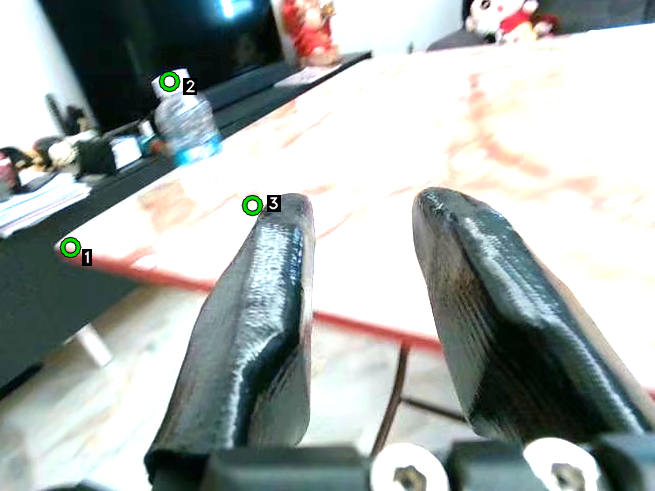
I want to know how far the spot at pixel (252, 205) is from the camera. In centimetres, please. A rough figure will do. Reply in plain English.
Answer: The photo places the spot at pixel (252, 205) at a depth of 43 centimeters.
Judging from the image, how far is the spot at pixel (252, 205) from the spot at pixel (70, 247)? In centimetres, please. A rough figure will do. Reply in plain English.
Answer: As the crow flies, the spot at pixel (252, 205) to the spot at pixel (70, 247) is 21 centimeters.
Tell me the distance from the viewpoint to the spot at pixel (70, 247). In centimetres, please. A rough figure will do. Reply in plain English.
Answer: From the viewpoint of this photo, the spot at pixel (70, 247) is 45 centimeters away.
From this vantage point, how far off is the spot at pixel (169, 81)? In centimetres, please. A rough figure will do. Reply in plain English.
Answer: Looking through the camera, the spot at pixel (169, 81) is about 43 centimeters away.
